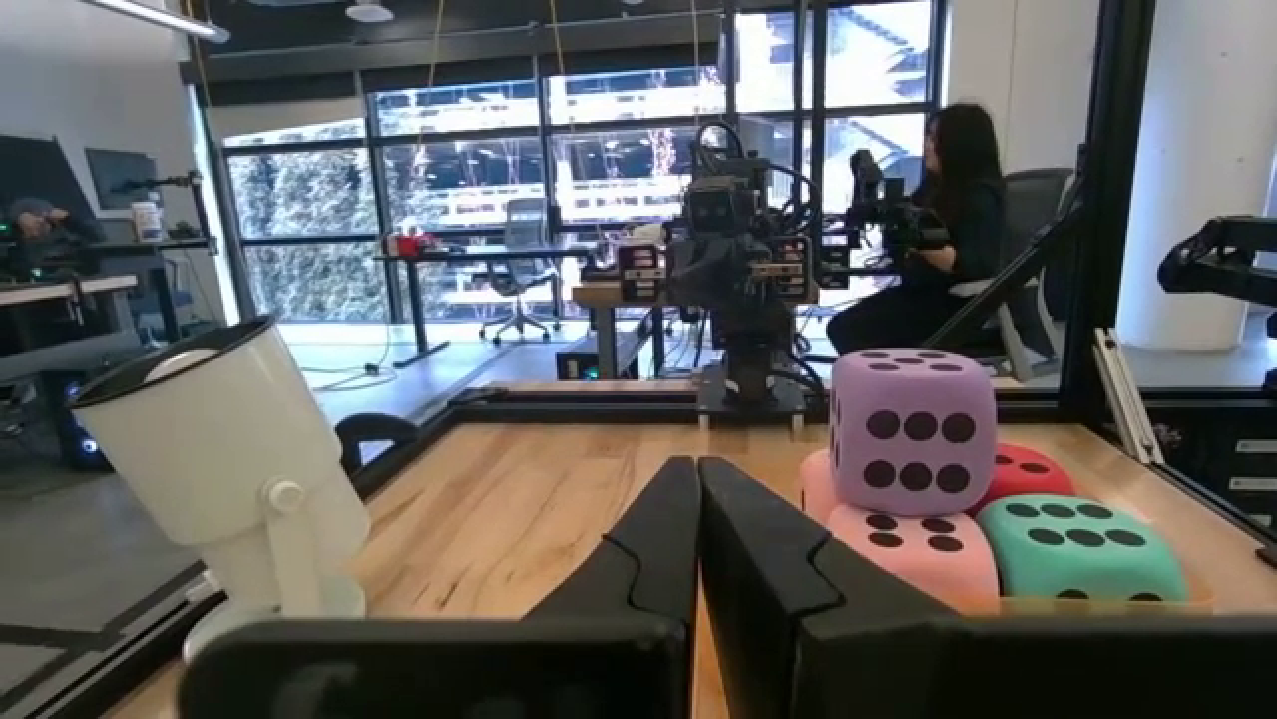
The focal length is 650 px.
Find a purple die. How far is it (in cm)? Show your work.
Position in the image: (910, 406)
Endpoints: (831, 432), (996, 432)
Size in the image = 996 - 831 = 165 px
Actual size ≈ 8.6 cm
Depth = focal length × actual size / size in the image = 650 × 8.6 / 165 = 33.9 cm
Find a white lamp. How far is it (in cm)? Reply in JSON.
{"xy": [206, 422], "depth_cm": 33.4}
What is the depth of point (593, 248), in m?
4.379
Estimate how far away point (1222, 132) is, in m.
1.963
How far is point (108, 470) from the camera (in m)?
2.966
